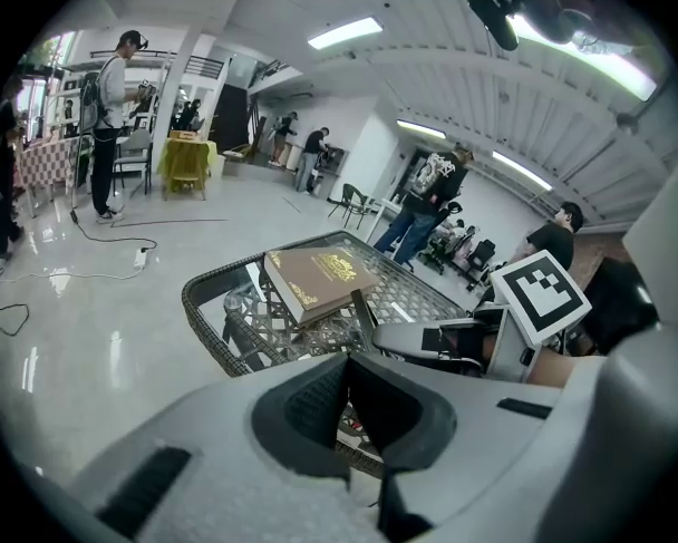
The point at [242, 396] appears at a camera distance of 0.05 m.
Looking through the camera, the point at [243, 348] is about 0.20 m away.
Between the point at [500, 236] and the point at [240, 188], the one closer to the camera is the point at [240, 188].
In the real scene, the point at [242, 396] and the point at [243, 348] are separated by 0.18 m, point to point.
